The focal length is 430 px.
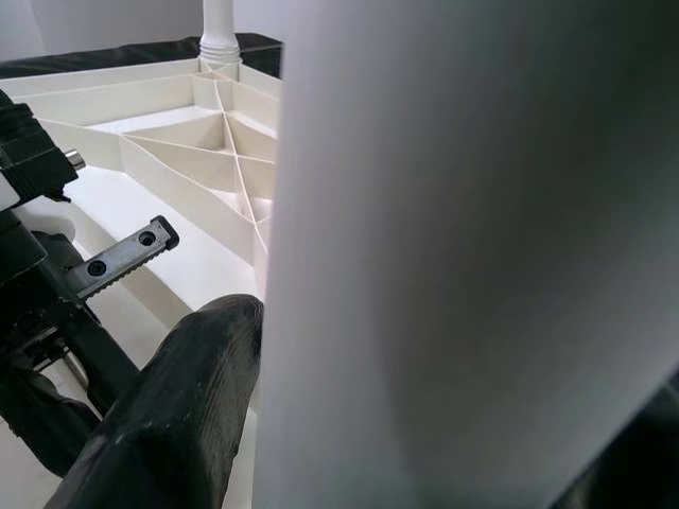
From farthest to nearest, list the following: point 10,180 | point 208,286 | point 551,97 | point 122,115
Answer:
point 122,115 > point 208,286 > point 10,180 > point 551,97

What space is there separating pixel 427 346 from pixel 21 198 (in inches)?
5.58

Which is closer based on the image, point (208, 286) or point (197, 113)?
point (208, 286)

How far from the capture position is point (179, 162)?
0.319 m

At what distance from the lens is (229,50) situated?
517 millimetres

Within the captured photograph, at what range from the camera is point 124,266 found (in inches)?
6.11

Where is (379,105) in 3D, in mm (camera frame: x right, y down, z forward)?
(4, -15, 45)

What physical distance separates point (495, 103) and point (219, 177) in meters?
0.300

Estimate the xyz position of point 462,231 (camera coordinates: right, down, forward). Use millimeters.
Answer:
(13, -2, 48)

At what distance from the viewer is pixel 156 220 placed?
15.7 cm

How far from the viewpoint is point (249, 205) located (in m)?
0.282

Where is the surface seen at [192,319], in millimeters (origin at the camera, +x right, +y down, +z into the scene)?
(-26, 13, 76)

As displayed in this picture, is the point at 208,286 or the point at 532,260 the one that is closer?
the point at 532,260

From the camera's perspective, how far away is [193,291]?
22.3 centimetres

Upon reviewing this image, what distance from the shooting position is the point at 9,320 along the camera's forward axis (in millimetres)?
141

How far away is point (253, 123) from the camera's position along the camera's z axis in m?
0.427

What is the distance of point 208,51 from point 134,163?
266 millimetres

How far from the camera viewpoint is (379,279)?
5.1 centimetres

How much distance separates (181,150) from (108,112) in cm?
12.0

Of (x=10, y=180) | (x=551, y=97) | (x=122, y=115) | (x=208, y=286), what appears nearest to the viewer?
(x=551, y=97)

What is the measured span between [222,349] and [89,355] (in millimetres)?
107

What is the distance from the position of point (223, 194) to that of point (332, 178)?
0.908 ft

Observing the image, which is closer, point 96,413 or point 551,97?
point 551,97
